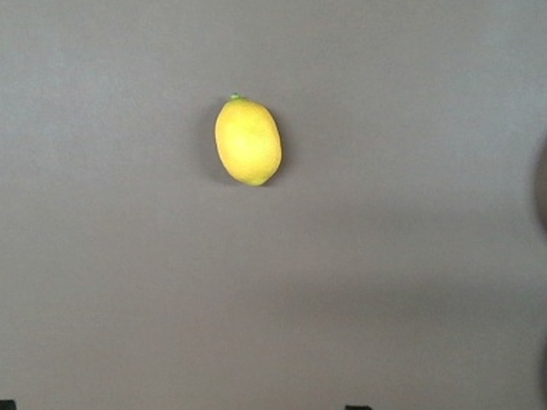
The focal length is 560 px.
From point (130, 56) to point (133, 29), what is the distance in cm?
2.8

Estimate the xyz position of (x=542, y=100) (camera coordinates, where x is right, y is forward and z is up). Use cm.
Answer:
(27.8, 61.1, 10.8)

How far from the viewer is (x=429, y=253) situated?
618mm

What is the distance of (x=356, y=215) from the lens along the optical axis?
0.607m

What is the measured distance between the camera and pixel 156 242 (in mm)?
593

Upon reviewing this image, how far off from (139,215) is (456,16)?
39.0cm

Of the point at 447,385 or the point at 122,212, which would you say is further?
the point at 447,385

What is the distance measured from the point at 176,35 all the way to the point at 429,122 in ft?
0.920

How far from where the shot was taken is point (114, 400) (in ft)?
1.989

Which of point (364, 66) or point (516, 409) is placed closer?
point (364, 66)

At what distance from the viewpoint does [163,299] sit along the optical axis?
600mm

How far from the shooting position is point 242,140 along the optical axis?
53.2cm

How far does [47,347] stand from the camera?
1.952 ft

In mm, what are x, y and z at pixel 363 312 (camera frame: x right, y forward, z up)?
(97, 618, -118)

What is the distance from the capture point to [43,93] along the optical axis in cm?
56.9

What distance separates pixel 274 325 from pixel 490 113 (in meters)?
0.320

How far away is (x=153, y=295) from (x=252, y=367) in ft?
0.450

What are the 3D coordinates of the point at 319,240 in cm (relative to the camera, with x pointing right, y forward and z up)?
(4.8, 60.7, -3.9)

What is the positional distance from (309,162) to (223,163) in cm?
9.1

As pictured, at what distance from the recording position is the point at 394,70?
1.956 feet

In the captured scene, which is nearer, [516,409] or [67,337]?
[67,337]
